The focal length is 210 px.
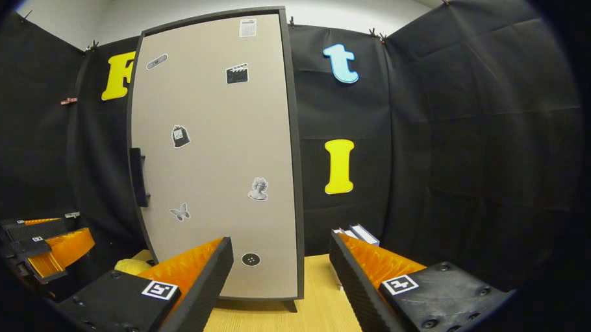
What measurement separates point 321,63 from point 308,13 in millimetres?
490

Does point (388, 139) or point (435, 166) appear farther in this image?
point (388, 139)

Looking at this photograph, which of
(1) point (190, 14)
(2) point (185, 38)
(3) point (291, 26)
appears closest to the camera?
(2) point (185, 38)

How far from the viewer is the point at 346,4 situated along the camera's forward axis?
1.092 m

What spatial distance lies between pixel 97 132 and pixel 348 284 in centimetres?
103.2

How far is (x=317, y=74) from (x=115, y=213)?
51.43 inches

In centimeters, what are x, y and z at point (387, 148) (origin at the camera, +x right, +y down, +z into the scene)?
(55.8, -10.5, 117.6)

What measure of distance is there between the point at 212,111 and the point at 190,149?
8.3 cm

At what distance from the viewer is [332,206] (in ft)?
3.850

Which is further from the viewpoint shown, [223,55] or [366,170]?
[366,170]

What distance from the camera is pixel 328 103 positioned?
43.15 inches

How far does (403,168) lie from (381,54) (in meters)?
0.839

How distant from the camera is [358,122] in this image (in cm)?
113.8

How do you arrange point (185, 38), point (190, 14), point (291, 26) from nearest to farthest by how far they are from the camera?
point (185, 38) → point (190, 14) → point (291, 26)

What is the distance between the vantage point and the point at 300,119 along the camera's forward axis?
108.2cm

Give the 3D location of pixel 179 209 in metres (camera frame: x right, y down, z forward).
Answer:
(-0.205, 0.095, 0.328)

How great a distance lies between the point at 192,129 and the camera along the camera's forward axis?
1.032 ft

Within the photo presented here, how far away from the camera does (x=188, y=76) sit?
0.992ft

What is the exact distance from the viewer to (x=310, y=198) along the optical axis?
114.4cm

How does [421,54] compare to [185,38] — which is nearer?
[185,38]

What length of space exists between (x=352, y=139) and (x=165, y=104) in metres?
1.003

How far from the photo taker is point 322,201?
1160mm

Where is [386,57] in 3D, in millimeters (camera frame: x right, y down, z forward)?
(621, -775, 1098)
